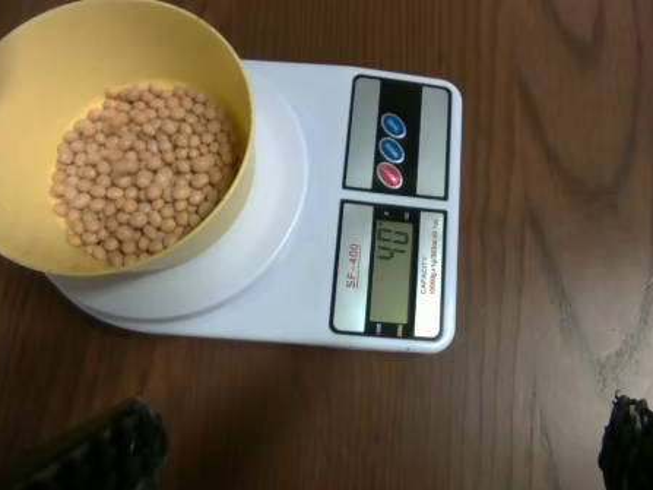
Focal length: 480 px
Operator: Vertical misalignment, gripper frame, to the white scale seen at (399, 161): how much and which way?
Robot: Up 0.4 inches
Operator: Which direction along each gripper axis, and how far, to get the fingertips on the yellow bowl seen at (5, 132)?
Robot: Left 6.4 inches, up 1.3 inches and forward 5.2 inches
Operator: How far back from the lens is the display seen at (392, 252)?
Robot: 9.5 inches
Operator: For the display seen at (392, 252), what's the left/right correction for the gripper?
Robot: Right 0.1 inches
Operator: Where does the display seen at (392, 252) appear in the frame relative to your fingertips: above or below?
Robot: Above
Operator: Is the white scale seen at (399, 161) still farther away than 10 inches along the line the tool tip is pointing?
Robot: No
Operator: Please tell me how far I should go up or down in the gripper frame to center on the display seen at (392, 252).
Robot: Down 1.1 inches
